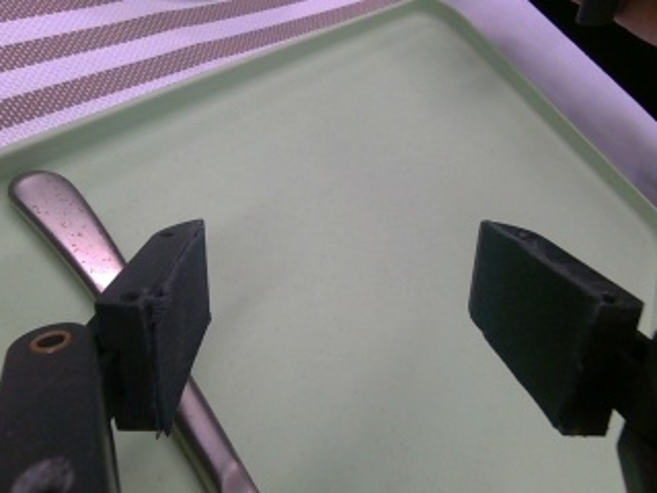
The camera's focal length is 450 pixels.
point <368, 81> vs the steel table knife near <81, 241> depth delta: 130 millimetres
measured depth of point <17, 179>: 130 millimetres
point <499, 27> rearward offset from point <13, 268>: 289 millimetres
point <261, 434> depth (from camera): 134 millimetres
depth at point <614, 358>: 74 millimetres
